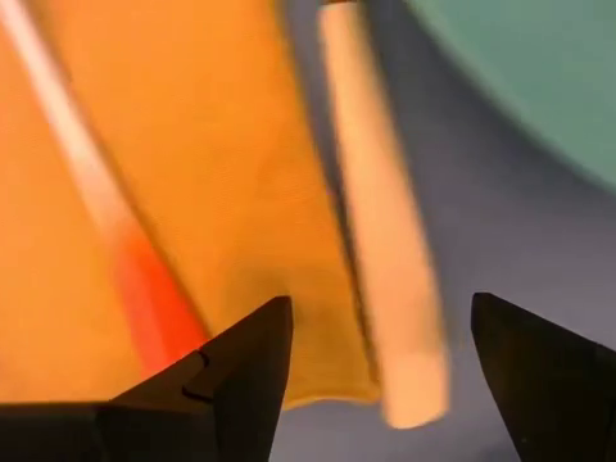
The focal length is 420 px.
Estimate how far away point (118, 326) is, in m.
0.118
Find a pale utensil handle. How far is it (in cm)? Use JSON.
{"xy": [377, 257], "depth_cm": 11.4}
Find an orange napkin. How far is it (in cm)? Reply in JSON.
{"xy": [182, 167], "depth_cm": 11.0}
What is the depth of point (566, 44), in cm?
10.6
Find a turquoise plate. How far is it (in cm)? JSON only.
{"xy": [593, 89], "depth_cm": 10.7}
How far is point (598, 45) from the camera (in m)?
0.106
